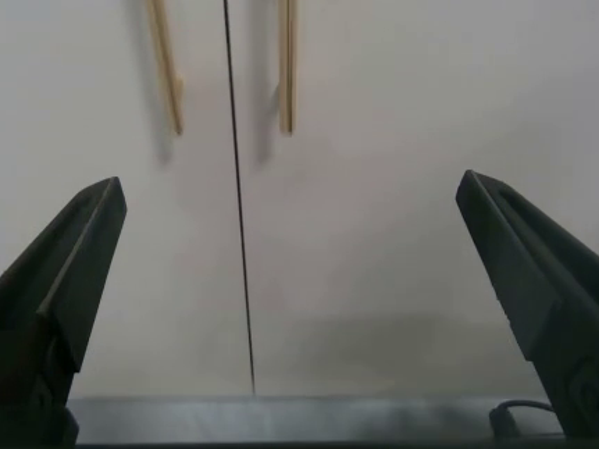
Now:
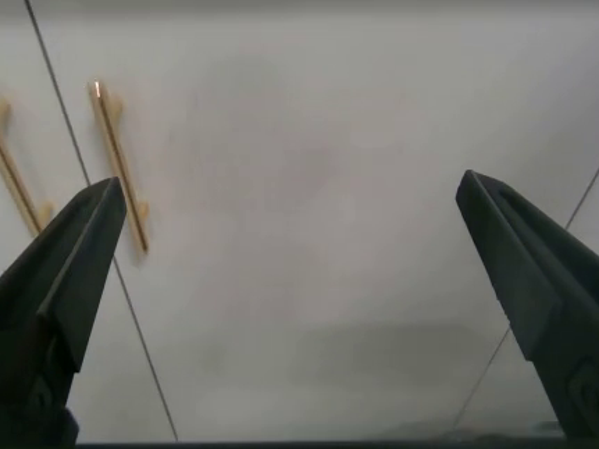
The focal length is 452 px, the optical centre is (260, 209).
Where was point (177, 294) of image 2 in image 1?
[297, 271]
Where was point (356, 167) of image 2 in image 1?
[496, 146]
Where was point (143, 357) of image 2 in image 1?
[246, 337]
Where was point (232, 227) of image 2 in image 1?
[368, 204]
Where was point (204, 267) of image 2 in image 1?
[331, 245]
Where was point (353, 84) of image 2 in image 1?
[513, 68]
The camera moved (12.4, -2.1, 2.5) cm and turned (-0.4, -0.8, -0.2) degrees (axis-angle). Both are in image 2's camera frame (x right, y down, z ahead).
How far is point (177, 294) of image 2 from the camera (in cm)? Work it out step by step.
Match in image 1: (297, 271)
Lens distortion: small
Without the rotation = (297, 271) rotated by (0.4, 0.8, 0.2) degrees = (303, 268)
Disparity in x = 303 − 177 = 126 px
Pixels from centre = 303 − 260 = 43 px
Depth = (focal length × move right − pixels from centre × move ahead) ÷ disparity = (452 × 12.4 − 43 × 2.5) ÷ 126 = (5604.8 − 107.5) ÷ 126 = 5497.3 ÷ 126 = 43.6 cm
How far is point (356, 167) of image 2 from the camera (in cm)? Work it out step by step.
Match in image 1: (496, 146)
Lens distortion: small
Without the rotation = (496, 146) rotated by (0.4, 0.8, 0.2) degrees = (505, 143)
Disparity in x = 505 − 356 = 149 px
Pixels from centre = 505 − 260 = 245 px
Depth = (focal length × move right − pixels from centre × move ahead) ÷ disparity = (452 × 12.4 − 245 × 2.5) ÷ 149 = (5604.8 − 612.5) ÷ 149 = 4992.3 ÷ 149 = 33.5 cm
